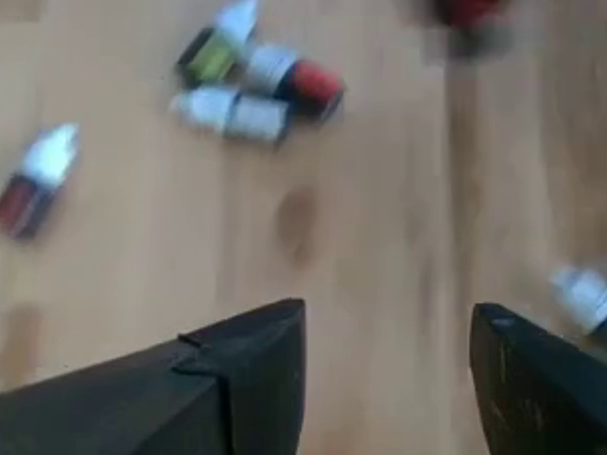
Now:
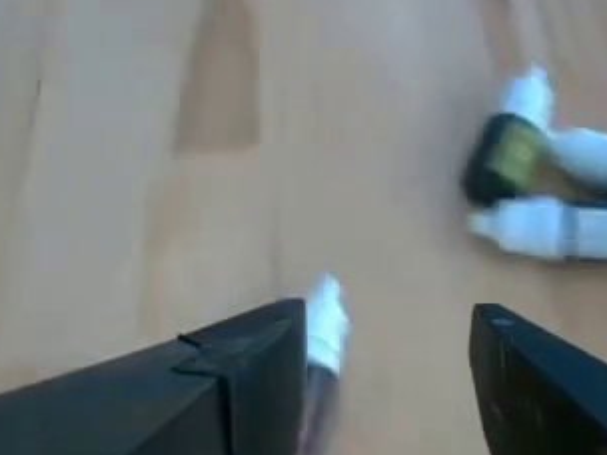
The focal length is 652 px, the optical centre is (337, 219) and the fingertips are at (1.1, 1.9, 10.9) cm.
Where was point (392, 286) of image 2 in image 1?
[115, 137]
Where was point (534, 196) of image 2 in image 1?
[218, 88]
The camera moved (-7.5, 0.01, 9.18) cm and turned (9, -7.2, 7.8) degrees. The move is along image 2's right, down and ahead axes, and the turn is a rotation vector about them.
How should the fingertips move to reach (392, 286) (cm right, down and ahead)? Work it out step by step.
In image 1: (115, 137)
Lens distortion: small
Without the rotation = (115, 137) rotated by (-9, 7.2, -7.8) degrees = (202, 265)
Shift in x = 202 − 392 = -190 px
Pixels from centre = 202 − 337 = -135 px
Depth = (focal length × move right − pixels from centre × move ahead) ÷ shift = (652 × (-7.5) − (-135) × 9.18) ÷ (-190) = (-4890 − (-1239.3)) ÷ (-190) = -3650.7 ÷ (-190) = 19.2 cm
Right of the camera = (x − centre x) × depth ÷ focal length = (392 − 337) × 19.2 ÷ 652 = 1.6 cm
Down from the camera = (y − centre y) × depth ÷ focal length = (286 − 219) × 19.2 ÷ 652 = 2.0 cm
Offset = (right, down, depth) − fingertips = (1.6, 2.0, 19.2) − (1.1, 1.9, 10.9) = (0.5, 0.1, 8.3) cm
Between the fingers? no
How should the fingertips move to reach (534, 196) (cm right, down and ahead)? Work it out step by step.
In image 1: (218, 88)
Lens distortion: small
Without the rotation = (218, 88) rotated by (-9, 7.2, -7.8) degrees = (293, 204)
Shift in x = 293 − 534 = -241 px
Pixels from centre = 293 − 337 = -44 px
Depth = (focal length × move right − pixels from centre × move ahead) ÷ shift = (652 × (-7.5) − (-44) × 9.18) ÷ (-241) = (-4890 − (-403.92)) ÷ (-241) = -4486.08 ÷ (-241) = 18.6 cm
Right of the camera = (x − centre x) × depth ÷ focal length = (534 − 337) × 18.6 ÷ 652 = 5.6 cm
Down from the camera = (y − centre y) × depth ÷ focal length = (196 − 219) × 18.6 ÷ 652 = -0.7 cm
Offset = (right, down, depth) − fingertips = (5.6, -0.7, 18.6) − (1.1, 1.9, 10.9) = (4.5, -2.6, 7.7) cm
Between the fingers? no
